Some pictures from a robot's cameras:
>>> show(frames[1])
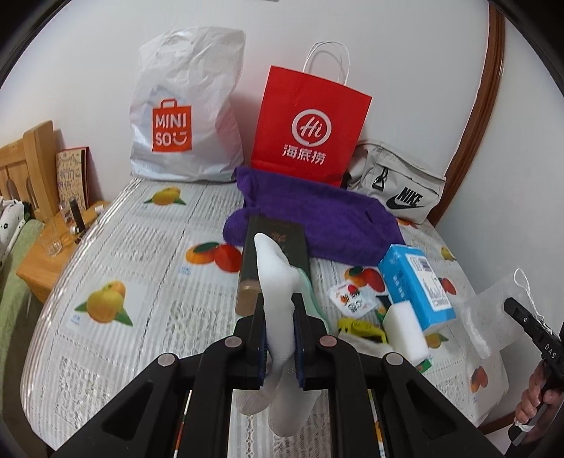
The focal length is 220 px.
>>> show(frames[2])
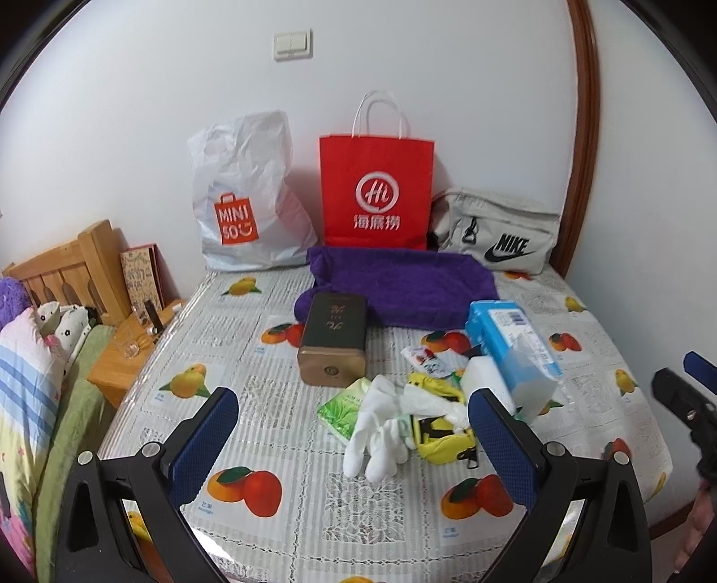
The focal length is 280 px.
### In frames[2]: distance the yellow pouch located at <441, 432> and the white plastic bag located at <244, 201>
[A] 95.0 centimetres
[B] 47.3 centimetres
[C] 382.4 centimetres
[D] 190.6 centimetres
[B]

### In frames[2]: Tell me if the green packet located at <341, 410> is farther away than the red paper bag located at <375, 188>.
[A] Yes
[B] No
[B]

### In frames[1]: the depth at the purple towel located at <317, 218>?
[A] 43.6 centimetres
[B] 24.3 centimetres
[A]

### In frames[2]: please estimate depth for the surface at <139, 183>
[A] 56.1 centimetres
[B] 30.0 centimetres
[A]

